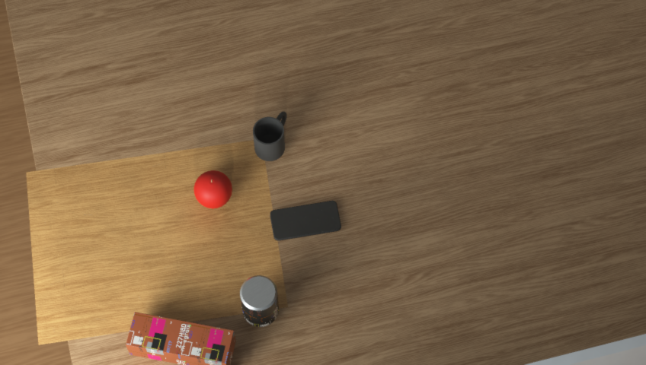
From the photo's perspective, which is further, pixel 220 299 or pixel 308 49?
pixel 308 49

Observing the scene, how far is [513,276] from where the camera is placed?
2.661 meters

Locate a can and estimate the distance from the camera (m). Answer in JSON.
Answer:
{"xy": [259, 300], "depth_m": 2.520}

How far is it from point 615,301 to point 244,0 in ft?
3.505

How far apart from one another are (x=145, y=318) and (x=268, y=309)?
24.8cm

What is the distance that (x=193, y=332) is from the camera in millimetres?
2538

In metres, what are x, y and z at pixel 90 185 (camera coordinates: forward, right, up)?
(2.743, -0.498, -0.007)

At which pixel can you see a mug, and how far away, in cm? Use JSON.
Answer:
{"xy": [270, 137], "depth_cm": 278.9}

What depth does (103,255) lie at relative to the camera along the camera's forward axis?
8.781 feet

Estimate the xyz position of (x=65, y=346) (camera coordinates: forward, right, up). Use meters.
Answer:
(3.515, -0.707, -0.450)

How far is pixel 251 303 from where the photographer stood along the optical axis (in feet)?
8.260

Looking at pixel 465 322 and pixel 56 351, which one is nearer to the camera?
pixel 465 322

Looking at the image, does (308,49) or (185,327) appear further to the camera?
(308,49)

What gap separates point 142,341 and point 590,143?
1.051 m

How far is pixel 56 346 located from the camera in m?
3.515

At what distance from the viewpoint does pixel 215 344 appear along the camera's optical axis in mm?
2528

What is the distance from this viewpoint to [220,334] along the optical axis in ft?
8.320

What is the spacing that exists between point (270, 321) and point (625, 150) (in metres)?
0.861

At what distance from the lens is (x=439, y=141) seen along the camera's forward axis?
109.87 inches
